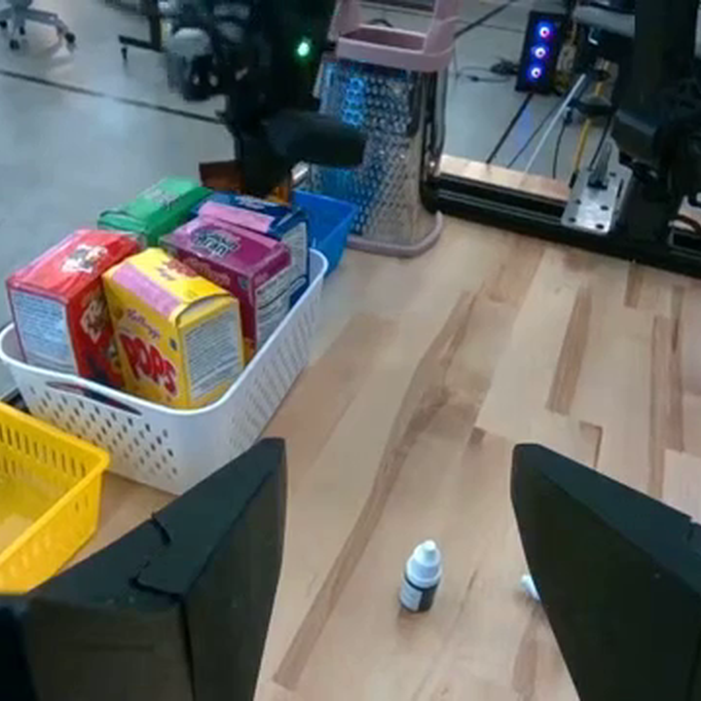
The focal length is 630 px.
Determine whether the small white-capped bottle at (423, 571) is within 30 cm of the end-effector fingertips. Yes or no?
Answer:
yes
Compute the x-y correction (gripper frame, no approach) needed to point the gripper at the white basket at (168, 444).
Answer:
left by 107 mm; down by 108 mm
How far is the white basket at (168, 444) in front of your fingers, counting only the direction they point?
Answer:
about 212 mm
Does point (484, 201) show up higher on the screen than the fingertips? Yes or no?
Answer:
yes
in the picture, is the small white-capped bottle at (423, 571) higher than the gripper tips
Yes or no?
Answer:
no
